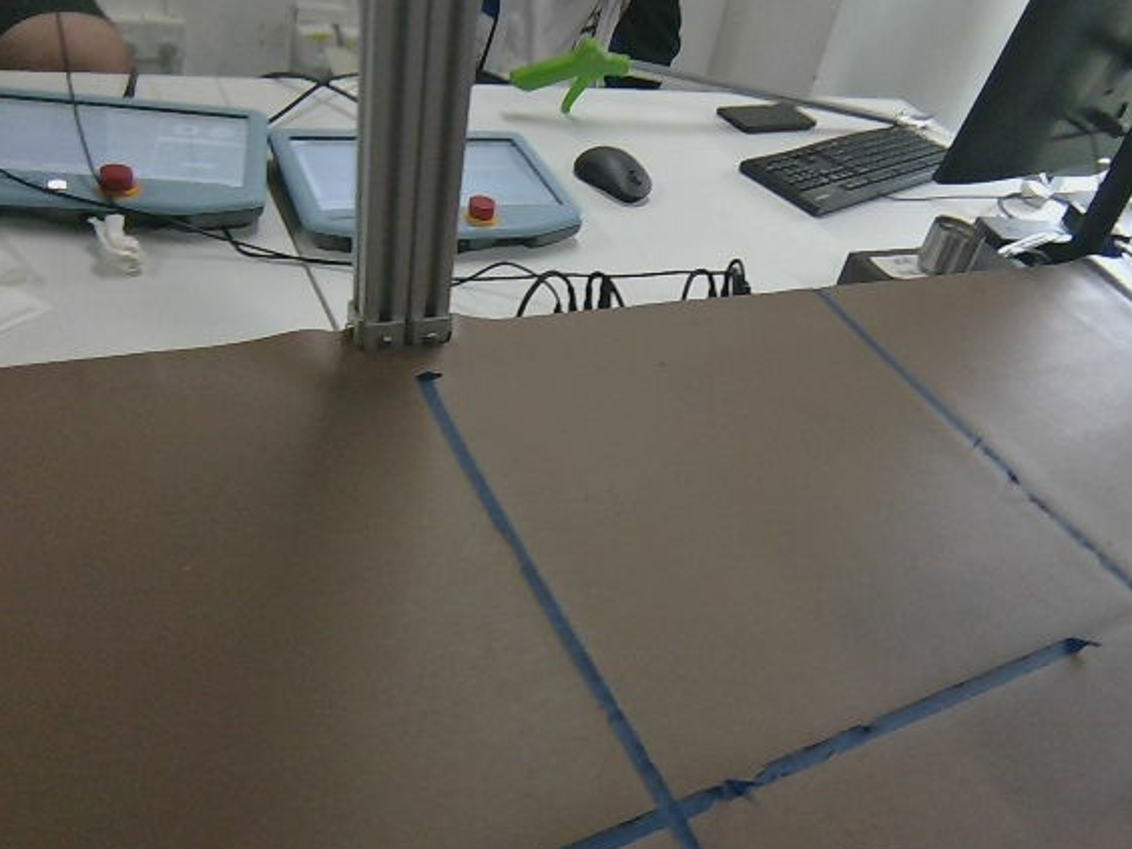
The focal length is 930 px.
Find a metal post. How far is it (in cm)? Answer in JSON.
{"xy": [420, 5], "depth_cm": 51.1}
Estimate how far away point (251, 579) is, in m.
0.488
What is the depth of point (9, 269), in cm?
78.5
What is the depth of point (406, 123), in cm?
55.0
